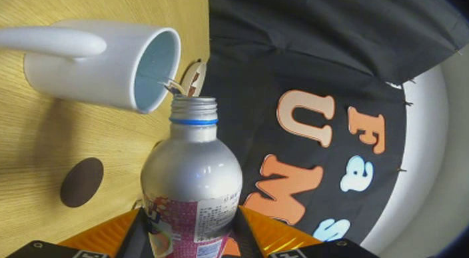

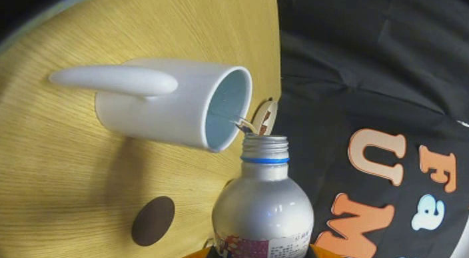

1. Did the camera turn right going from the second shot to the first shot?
yes
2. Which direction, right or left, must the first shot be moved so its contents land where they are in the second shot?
right
